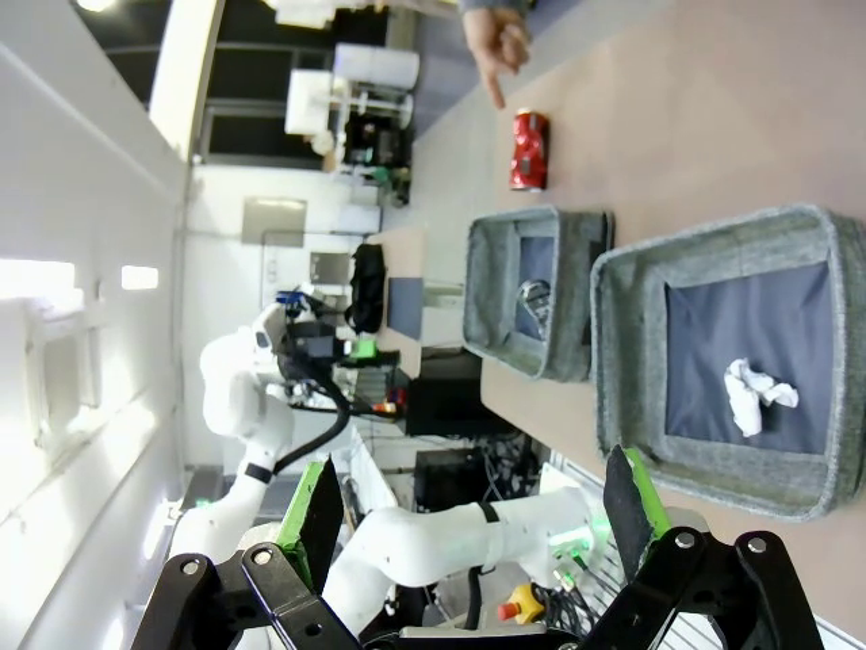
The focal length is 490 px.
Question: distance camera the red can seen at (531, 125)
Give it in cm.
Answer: approximately 72.3 cm

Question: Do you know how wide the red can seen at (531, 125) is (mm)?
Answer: approximately 52 mm

